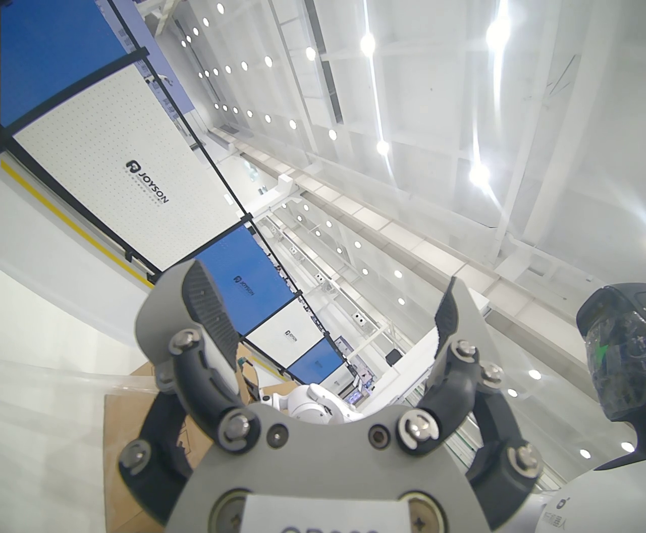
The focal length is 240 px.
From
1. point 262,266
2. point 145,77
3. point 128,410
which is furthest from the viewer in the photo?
point 262,266

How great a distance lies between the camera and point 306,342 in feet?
14.430

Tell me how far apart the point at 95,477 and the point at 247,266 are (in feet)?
8.776

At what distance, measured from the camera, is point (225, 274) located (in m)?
2.766

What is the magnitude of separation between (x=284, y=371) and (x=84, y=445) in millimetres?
4442

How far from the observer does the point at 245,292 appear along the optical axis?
306.9 centimetres

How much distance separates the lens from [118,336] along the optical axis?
4.747 ft

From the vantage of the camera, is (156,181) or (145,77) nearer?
(145,77)

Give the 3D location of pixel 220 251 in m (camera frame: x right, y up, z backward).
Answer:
(-1.183, 0.167, -2.589)

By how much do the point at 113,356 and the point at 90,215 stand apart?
6.653 feet

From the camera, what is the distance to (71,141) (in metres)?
1.531

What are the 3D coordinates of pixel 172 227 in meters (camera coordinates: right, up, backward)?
(-1.465, 0.365, -2.203)

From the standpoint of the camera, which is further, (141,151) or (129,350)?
(141,151)

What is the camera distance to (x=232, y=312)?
3107 millimetres

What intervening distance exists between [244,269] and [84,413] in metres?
2.609

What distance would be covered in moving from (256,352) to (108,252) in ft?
8.110

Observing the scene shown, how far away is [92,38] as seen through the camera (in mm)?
1324

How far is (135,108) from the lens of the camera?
1.645 m

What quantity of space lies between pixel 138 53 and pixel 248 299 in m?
2.794

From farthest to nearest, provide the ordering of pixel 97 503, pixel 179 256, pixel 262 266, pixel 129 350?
pixel 262 266
pixel 179 256
pixel 129 350
pixel 97 503

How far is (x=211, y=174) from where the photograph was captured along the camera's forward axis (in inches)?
90.25

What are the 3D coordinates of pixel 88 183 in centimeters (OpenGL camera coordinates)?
(-182.2, 62.1, -170.6)

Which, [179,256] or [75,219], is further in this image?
[179,256]
